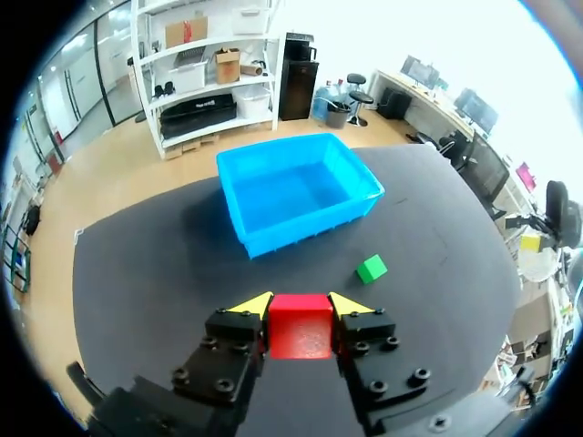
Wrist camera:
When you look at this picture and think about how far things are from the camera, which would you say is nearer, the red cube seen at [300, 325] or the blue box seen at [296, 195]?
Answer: red cube
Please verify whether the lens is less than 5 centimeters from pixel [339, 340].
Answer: Nope
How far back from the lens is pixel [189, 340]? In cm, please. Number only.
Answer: 18.5
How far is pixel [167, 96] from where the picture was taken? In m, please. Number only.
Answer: 0.955
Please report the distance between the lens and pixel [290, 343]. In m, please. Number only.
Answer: 0.082
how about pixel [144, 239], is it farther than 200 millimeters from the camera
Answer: Yep
